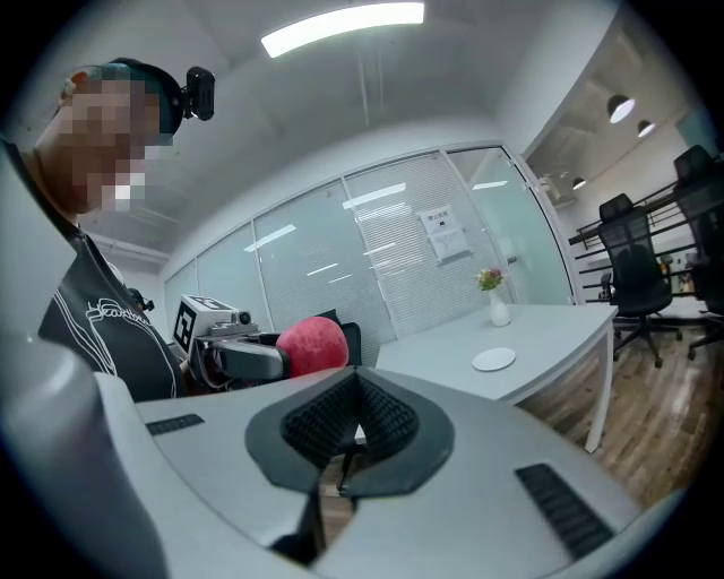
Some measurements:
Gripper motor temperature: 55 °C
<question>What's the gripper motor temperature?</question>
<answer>The gripper motor temperature is 55 °C.</answer>
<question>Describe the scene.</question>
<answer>An office-like room has a white table holding a vase of flowers and a white plate, in front of a glass partition. On the left, a person in a dark top and cap stands by a gripper device with a round pinkish-red object at its jaws. Black office chairs stand on a wood-look floor at the right.</answer>
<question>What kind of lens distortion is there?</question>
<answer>Strong fisheye curving</answer>
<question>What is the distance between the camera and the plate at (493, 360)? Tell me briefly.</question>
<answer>It's 1.6 ft away.</answer>
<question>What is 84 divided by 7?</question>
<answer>It's 12</answer>
